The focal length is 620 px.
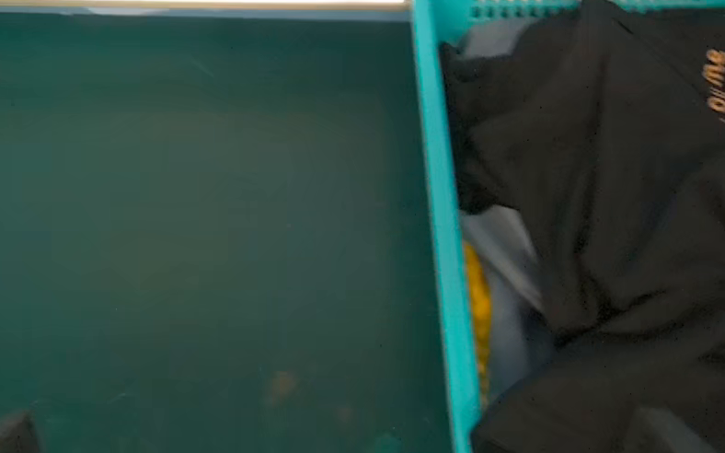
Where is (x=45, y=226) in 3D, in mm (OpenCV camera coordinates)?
(-232, -2, 441)

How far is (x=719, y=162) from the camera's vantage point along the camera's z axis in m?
0.338

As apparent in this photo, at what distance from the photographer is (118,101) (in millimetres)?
492

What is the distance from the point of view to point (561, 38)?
1.287ft

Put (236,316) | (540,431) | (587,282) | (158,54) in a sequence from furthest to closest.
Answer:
(158,54), (236,316), (587,282), (540,431)

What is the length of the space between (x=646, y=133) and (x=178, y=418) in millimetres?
314

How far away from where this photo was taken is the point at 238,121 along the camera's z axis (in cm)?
48.9

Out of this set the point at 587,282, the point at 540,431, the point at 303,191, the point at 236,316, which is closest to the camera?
the point at 540,431

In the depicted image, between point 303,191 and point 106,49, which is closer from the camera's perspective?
point 303,191

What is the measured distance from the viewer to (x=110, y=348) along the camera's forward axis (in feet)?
1.337

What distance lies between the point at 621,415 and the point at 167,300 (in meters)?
0.275

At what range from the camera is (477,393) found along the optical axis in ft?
0.999

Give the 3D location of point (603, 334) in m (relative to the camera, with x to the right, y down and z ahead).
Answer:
(0.114, 0.045, 0.321)

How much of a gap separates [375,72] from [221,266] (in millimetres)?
201

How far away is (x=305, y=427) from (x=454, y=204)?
0.508 ft

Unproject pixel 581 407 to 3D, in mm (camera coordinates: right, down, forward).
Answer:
(96, 71, 302)

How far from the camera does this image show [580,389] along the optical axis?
302mm

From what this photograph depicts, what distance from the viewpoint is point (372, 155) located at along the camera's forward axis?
1.576 ft

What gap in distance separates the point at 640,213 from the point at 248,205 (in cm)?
25.9

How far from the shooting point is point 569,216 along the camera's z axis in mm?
345

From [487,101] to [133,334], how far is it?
26.9cm

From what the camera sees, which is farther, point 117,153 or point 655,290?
point 117,153

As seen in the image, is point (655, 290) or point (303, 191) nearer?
point (655, 290)
